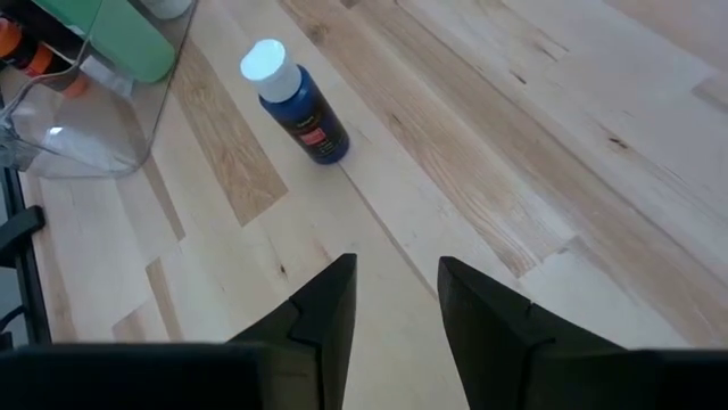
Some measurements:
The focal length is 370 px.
Check whether the width of the bottle located at (294, 103) is under 20 mm.
a. Yes b. No
b

What's the range from the camera to the bottle located at (294, 103)?
a. 64 mm b. 212 mm c. 116 mm d. 386 mm
b

